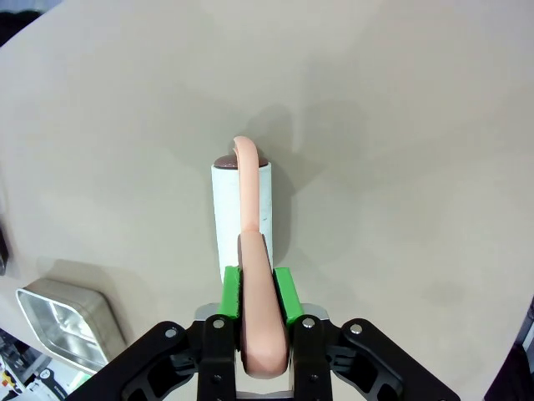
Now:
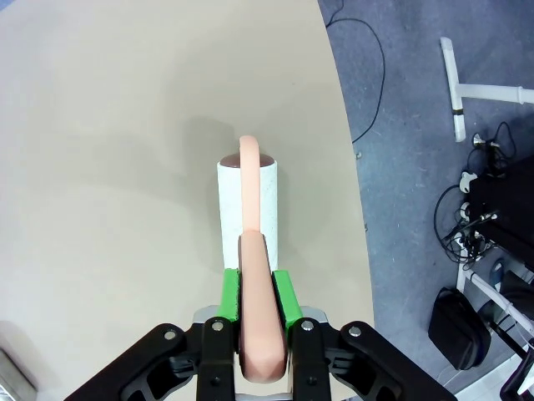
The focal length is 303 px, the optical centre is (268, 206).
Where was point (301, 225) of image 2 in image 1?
[502, 257]
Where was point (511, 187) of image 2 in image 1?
out of view
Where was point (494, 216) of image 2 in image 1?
out of view
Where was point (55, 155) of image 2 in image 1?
[295, 110]
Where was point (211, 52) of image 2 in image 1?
[487, 70]
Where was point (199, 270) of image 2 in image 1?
[404, 275]
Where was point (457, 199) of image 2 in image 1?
out of view
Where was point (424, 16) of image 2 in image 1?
out of view
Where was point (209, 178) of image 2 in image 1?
[453, 189]
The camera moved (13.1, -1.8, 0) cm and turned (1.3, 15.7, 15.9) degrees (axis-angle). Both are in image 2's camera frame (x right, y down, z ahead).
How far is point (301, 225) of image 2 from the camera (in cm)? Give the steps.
In image 1: (502, 257)
Lens distortion: too large to triangulate
Estimated depth ≈ 28.1 cm
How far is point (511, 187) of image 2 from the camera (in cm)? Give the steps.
In image 1: out of view, so can't triangulate
Estimated depth ≈ 92.2 cm
